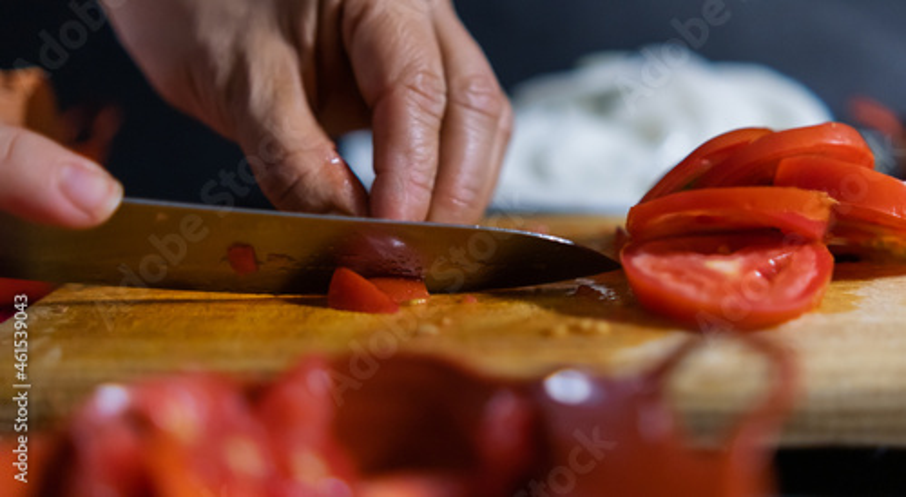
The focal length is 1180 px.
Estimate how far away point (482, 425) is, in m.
0.308
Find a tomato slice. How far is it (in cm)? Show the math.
Position in the image: (729, 278)
Opposite edges: (626, 274), (828, 280)
Span in pixels = √((828 - 626)² + (280 - 274)²) = 202 px
True span ≈ 6.2 cm
Depth = focal length · true span / span in pixels = 1180 · 6.2 / 202 = 36.2 cm
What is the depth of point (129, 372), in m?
0.339
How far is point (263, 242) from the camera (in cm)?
37.8
